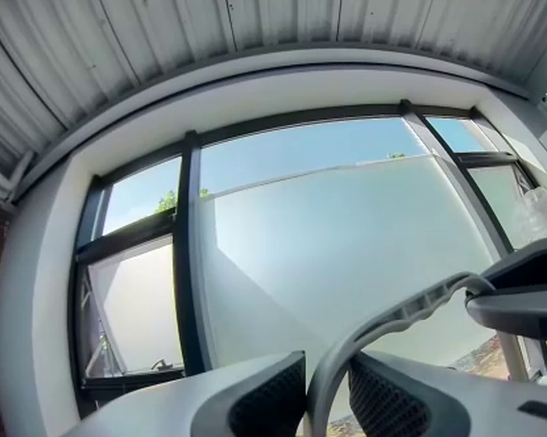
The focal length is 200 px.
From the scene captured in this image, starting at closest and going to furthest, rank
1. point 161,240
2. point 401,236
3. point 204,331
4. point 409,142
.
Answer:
point 204,331
point 401,236
point 161,240
point 409,142

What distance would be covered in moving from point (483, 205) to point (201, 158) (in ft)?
5.997

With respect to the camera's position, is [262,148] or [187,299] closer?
[187,299]

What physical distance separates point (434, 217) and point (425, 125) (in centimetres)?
76.0

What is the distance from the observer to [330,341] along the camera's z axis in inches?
27.83

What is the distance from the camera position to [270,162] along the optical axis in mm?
1270

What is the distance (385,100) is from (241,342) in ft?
6.301

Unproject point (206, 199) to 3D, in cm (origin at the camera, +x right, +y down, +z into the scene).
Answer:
(-39.2, -11.5, 119.7)

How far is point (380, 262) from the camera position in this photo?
0.835 metres

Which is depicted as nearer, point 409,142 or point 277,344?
point 277,344

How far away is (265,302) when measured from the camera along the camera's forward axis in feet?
2.773

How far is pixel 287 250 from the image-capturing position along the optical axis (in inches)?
37.32

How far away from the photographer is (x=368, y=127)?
134.7cm

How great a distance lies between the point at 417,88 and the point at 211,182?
5.644 feet

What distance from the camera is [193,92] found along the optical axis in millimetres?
1213

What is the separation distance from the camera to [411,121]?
1.286m

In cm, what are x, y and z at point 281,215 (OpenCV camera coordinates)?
(4.0, -1.8, 105.3)

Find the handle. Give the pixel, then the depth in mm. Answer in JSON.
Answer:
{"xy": [407, 311], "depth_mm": 85}
